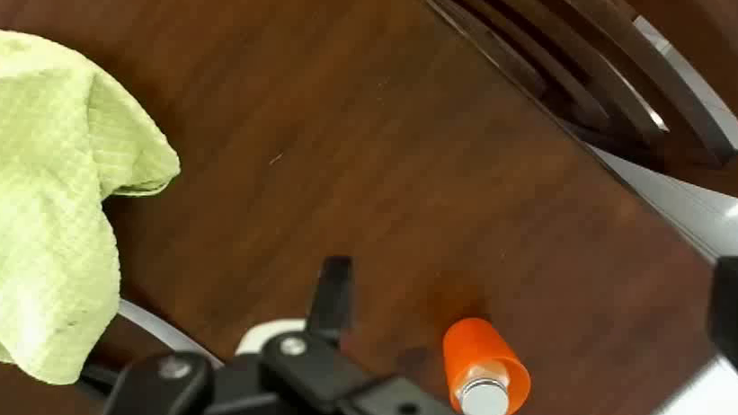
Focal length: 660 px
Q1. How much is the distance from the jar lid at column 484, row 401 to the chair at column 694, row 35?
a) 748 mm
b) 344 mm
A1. b) 344 mm

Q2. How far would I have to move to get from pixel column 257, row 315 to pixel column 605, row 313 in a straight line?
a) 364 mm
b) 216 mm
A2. a) 364 mm

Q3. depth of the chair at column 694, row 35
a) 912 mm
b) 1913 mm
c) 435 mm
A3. c) 435 mm

